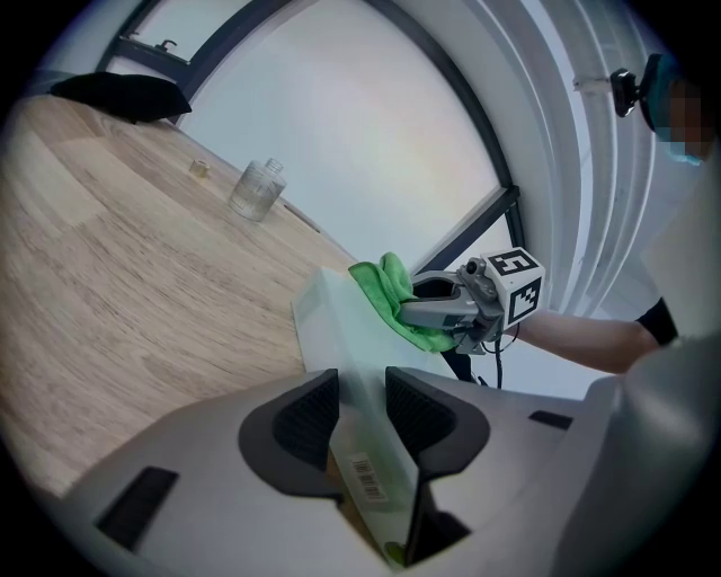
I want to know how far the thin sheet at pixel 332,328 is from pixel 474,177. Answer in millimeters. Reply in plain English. The distance from the thin sheet at pixel 332,328 to pixel 474,177 is 1191 mm.
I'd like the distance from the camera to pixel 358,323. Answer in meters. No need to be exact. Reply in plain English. The camera sees pixel 358,323 at a depth of 0.13 m.
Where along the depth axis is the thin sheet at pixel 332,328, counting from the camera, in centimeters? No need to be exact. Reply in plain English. Seen from the camera, the thin sheet at pixel 332,328 lies at a depth of 12 cm.
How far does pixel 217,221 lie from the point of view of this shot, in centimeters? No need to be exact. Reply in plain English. From where the picture was taken, pixel 217,221 is about 17 cm away.
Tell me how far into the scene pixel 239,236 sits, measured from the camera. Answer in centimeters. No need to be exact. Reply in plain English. From the viewpoint of this photo, pixel 239,236 is 18 cm away.
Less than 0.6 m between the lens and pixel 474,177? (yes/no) no
